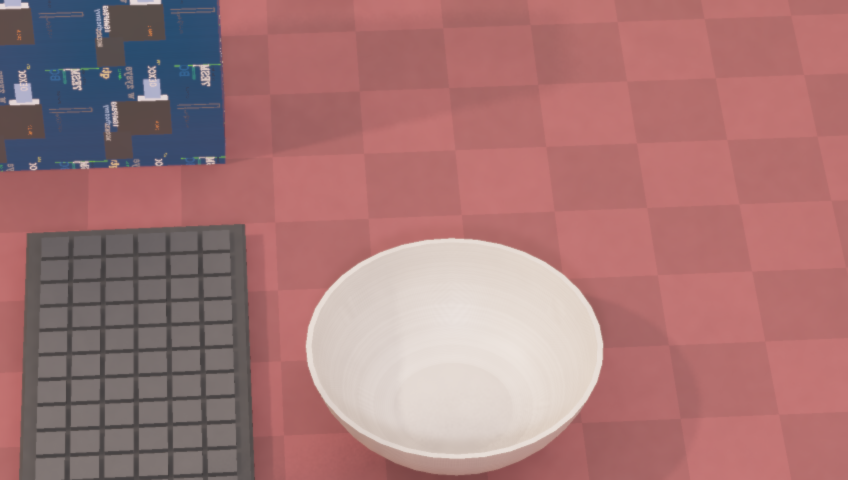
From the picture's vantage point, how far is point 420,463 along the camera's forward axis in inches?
65.89

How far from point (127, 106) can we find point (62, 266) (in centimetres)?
11.1

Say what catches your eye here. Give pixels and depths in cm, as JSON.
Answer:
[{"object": "bowl", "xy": [454, 354], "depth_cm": 178.3}]

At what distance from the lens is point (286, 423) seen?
5.749 feet

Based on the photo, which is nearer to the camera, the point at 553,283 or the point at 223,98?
the point at 553,283

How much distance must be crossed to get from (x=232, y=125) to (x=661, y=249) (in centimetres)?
28.2

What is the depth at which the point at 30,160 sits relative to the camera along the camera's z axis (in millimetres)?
1886

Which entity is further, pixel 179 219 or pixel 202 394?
pixel 179 219

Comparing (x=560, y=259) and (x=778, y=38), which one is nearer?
(x=560, y=259)

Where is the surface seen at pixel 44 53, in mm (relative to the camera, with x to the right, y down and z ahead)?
(-224, -110, 1824)

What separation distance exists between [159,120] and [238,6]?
0.521ft

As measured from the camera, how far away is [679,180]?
6.206 feet

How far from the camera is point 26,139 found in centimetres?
187.3

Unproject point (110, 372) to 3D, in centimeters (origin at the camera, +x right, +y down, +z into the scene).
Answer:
(-17.8, 7.5, 175.6)

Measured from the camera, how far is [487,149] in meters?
1.91

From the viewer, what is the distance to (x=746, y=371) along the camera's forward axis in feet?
5.85

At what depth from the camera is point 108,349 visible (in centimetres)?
176.8

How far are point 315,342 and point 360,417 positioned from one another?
0.05m
